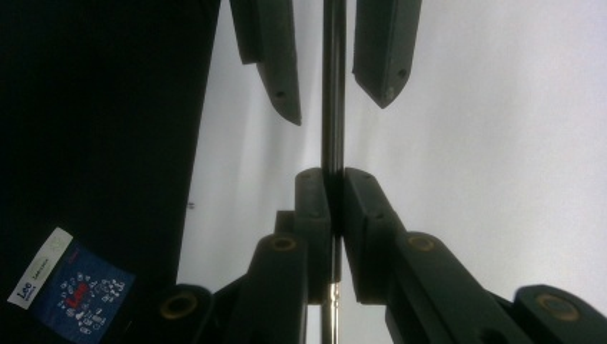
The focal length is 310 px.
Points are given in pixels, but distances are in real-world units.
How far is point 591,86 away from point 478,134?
0.070m

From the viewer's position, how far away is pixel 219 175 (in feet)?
0.475

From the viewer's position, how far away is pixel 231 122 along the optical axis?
144 millimetres

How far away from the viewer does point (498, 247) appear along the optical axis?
0.541 feet

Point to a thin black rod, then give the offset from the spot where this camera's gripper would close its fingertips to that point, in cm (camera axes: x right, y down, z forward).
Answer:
(332,73), offset (0.0, -3.6, -2.5)

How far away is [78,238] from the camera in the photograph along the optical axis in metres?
0.178

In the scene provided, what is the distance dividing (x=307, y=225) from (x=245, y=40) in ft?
0.161

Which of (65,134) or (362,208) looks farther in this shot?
(65,134)

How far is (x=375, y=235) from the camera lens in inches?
2.81

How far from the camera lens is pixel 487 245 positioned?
0.538 feet

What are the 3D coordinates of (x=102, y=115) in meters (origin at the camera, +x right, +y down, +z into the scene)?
(-0.112, -0.032, 0.173)

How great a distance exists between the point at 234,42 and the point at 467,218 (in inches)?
5.74

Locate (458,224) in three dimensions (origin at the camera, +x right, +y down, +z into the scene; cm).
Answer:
(8.2, 2.7, 16.1)

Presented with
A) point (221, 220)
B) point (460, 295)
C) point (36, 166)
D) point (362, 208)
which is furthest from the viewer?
point (36, 166)

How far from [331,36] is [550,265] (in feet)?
0.582

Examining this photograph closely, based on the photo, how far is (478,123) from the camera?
0.159 meters

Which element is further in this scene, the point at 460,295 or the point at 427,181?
the point at 427,181

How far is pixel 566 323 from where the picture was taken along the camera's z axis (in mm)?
49
